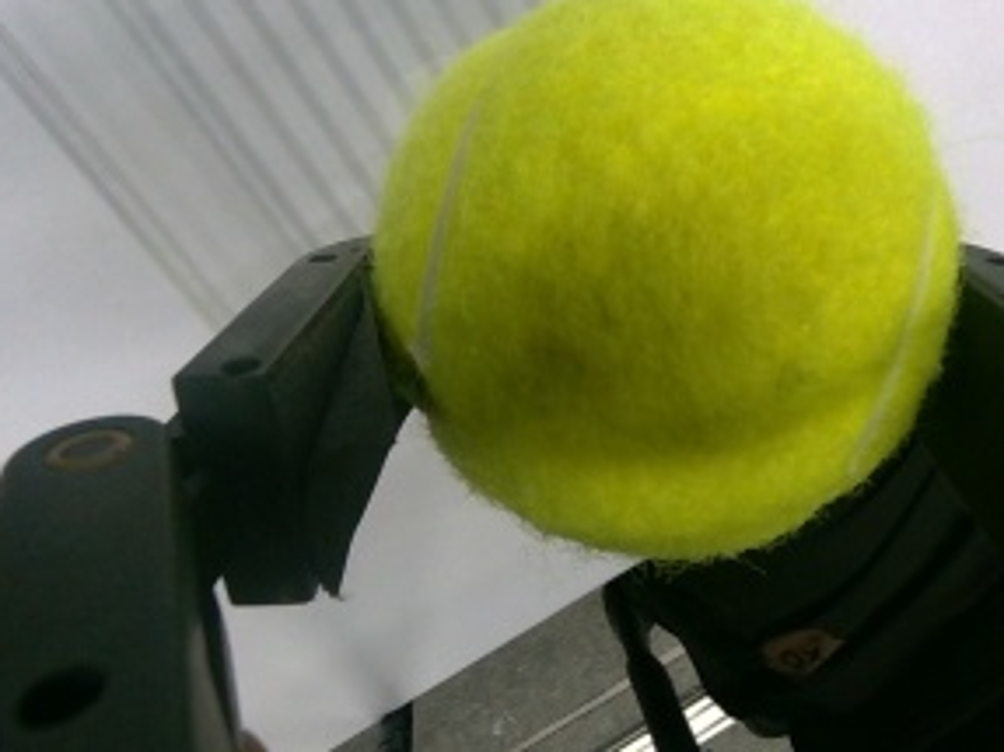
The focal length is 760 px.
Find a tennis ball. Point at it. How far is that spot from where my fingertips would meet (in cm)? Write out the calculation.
Where the fingertips would meet: pixel (649, 303), depth: about 10.8 cm
Tennis ball: pixel (662, 236), depth: about 8.1 cm
Ahead = object depth - fingertip depth = 8.1 - 10.8 = -2.7 cm
Right of the fingertips: about 0.0 cm
Down from the fingertips: about -0.6 cm
Distance = sqrt(ahead^2 + right^2 + down^2) = sqrt((-2.7)^2 + 0.0^2 + (-0.6)^2) = 2.8 cm
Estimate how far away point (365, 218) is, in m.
0.193
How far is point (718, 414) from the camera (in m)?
0.087
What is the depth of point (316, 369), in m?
0.084
